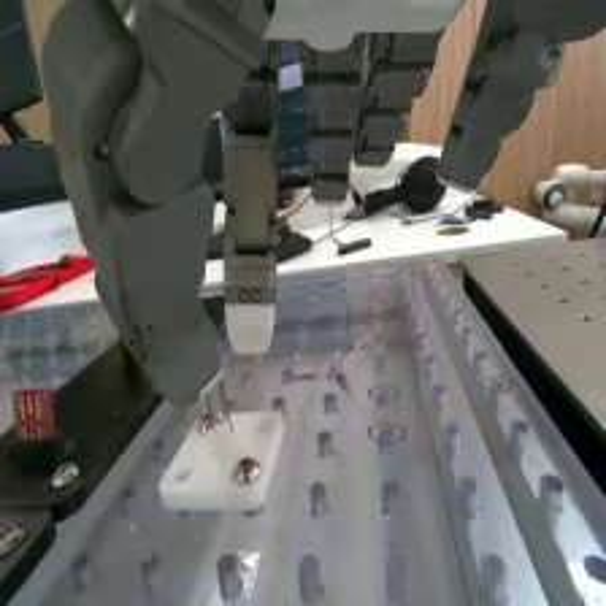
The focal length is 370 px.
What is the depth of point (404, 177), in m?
0.870
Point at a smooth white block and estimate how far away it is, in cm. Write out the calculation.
Position in the image: (201, 477)
Opposite edges: (174, 461), (274, 461)
Size in pixels = 274 - 174 = 100 px
Physical size ≈ 3.9 cm
Depth = focal length · physical size / size in pixels = 370 · 3.9 / 100 = 14.4 cm
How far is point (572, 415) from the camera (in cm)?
15.0
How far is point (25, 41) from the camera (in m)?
1.053
